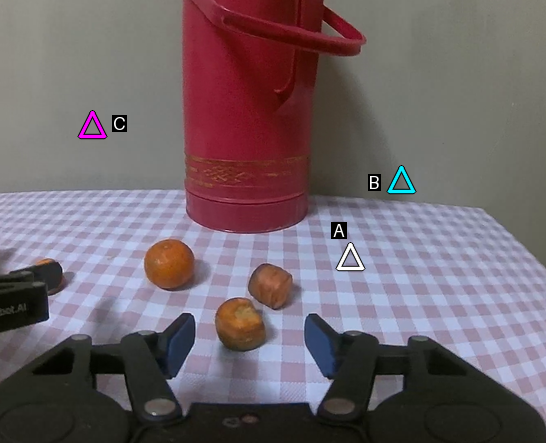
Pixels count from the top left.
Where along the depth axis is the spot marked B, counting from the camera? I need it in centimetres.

Depth: 45.6 centimetres.

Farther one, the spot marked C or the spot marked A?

The spot marked C, I'd say.

